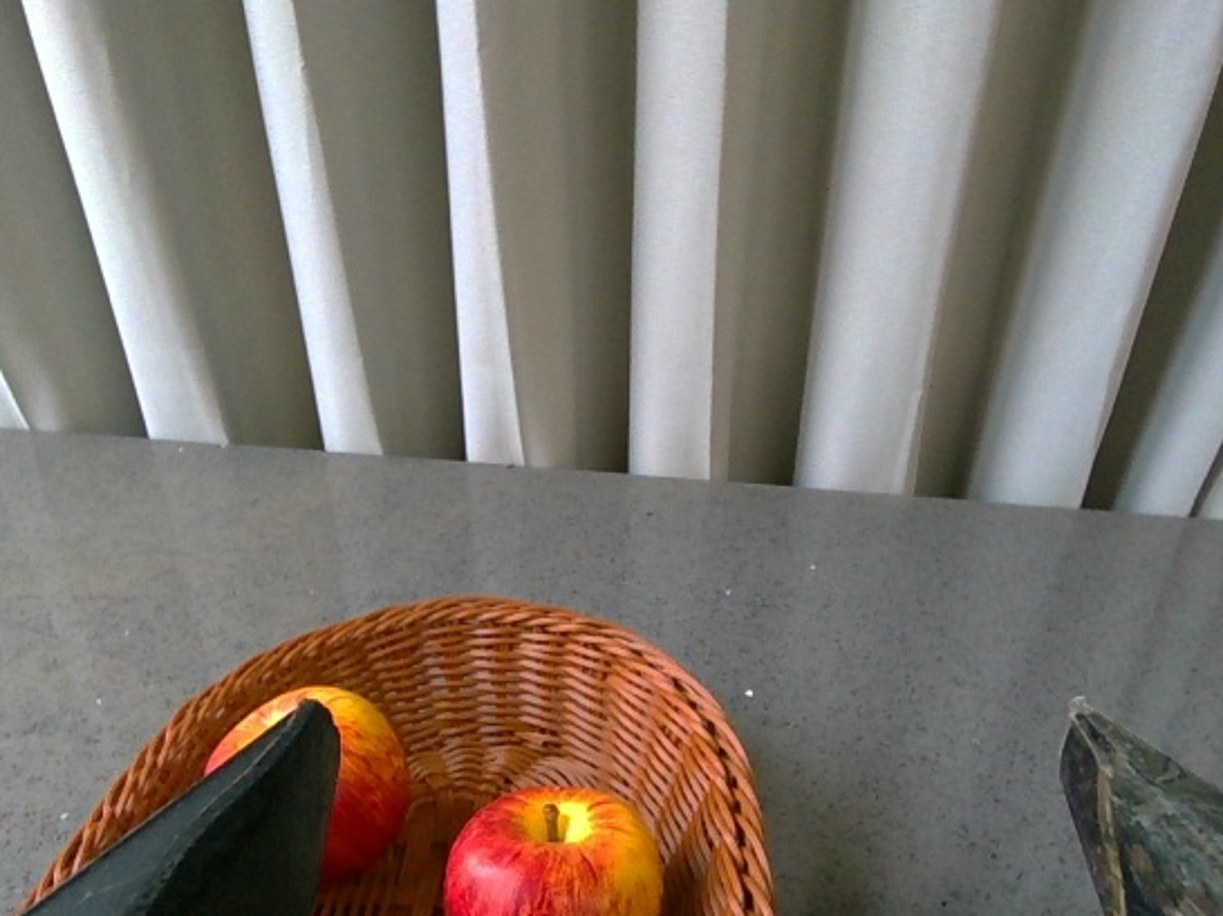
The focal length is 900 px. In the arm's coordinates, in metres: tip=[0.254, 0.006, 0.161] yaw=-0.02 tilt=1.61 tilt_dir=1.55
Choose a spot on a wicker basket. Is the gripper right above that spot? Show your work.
Wicker basket: pixel (505, 695)
Going straight down, the gripper lands: below the image
Gap right in the image ≈ -0.051 m
Gap up in the image ≈ 0.253 m
Image right, in the arm's axes = (cos(yaw), sin(yaw)) = (cos(-0.02), sin(-0.02)) = (1.000, -0.020)
Image up, in the arm's axes = (-sin(yaw), cos(yaw)) = (0.020, 1.000)
Move = gap right × image right + gap up × image up = -0.051 × (1.000, -0.020) + 0.253 × (0.020, 1.000) = (-0.046, 0.254) m
Goal = tip + move = (0.254, 0.006) + (-0.046, 0.254) = (0.208, 0.260) m
Distance to move = √((-0.046)² + 0.254²) = 0.258 m
Lined up (within 0.02 m)? 0.258 ≥ 0.02, so no
